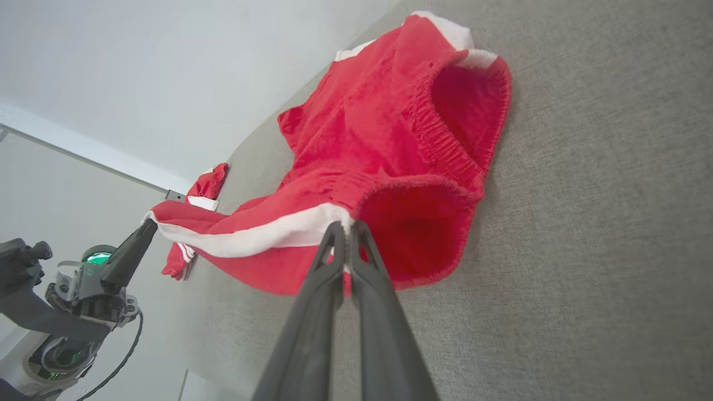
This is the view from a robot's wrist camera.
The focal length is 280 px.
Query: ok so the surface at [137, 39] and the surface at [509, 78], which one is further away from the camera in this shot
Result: My answer is the surface at [137, 39].
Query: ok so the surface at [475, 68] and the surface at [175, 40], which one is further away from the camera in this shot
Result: My answer is the surface at [175, 40].
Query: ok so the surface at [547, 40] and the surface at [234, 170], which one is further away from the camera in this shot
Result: My answer is the surface at [234, 170].
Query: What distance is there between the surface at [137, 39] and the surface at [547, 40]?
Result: Around 81 cm, point to point.
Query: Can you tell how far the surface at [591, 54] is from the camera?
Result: That's 15 cm.
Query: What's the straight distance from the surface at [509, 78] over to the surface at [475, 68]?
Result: I'd say 2 cm.
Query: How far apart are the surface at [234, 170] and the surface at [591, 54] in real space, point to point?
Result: Close to 59 cm.
